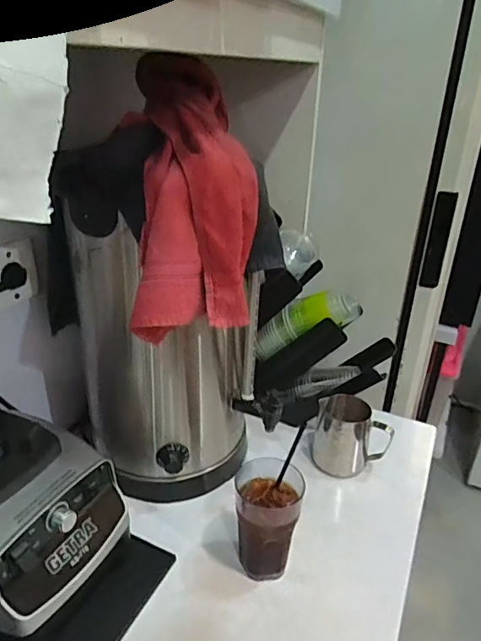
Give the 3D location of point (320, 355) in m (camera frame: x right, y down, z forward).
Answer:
(0.134, 0.059, 0.822)

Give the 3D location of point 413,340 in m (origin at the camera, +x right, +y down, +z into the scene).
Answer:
(0.335, 0.038, 0.947)

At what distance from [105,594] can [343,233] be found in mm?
752

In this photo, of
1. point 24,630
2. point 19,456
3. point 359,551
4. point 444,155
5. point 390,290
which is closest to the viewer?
point 24,630

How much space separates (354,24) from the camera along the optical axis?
0.880m

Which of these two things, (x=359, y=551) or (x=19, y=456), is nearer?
(x=19, y=456)

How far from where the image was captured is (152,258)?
533mm

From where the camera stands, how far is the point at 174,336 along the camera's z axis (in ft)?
2.295

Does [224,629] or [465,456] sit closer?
[224,629]

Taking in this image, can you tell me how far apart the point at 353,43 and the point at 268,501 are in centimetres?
79.8

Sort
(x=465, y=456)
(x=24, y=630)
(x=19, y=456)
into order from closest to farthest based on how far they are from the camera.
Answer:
(x=24, y=630)
(x=19, y=456)
(x=465, y=456)

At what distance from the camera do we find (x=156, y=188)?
20.69 inches

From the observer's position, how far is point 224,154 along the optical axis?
565 millimetres

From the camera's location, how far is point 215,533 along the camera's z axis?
28.31 inches

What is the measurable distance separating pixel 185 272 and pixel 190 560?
402 mm

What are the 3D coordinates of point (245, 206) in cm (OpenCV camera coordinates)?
(0.5, -13.3, 57.0)

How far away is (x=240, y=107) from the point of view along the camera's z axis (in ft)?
2.659

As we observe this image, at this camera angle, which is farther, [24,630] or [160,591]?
[160,591]

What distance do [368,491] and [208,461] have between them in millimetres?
267

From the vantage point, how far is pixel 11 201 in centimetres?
29.7

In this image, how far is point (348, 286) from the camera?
39.53 inches

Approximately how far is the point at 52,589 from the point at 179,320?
318 millimetres

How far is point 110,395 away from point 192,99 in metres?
0.425
